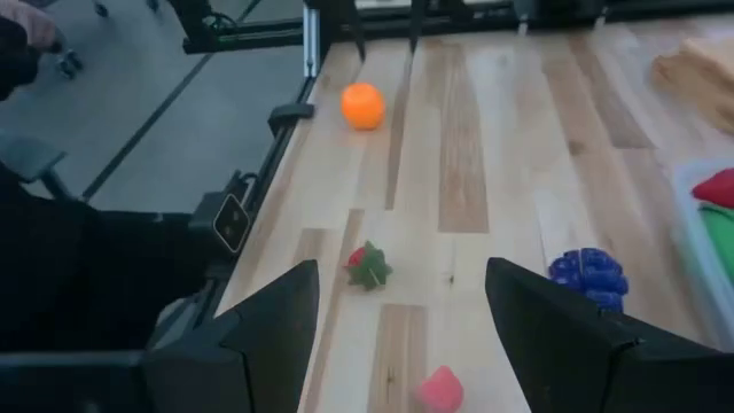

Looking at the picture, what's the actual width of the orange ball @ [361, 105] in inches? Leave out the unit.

2.0

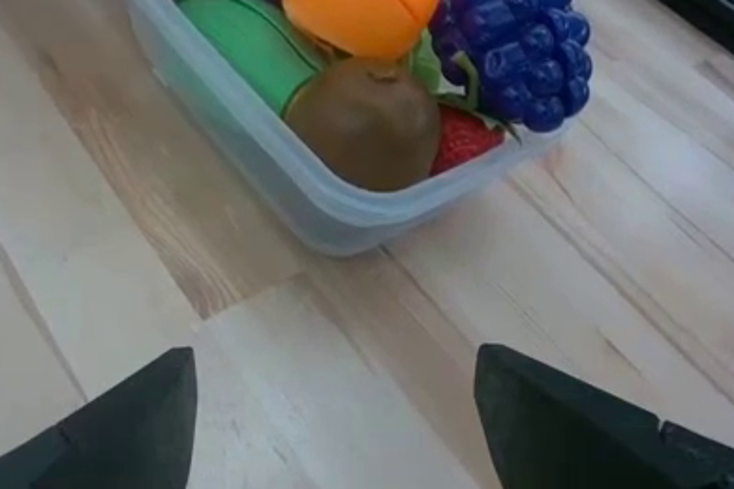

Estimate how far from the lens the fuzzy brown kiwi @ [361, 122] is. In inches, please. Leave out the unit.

7.3

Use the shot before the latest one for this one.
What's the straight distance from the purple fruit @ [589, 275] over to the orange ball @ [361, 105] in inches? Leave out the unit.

11.6

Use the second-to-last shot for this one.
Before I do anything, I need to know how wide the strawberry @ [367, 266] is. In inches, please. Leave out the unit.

1.4

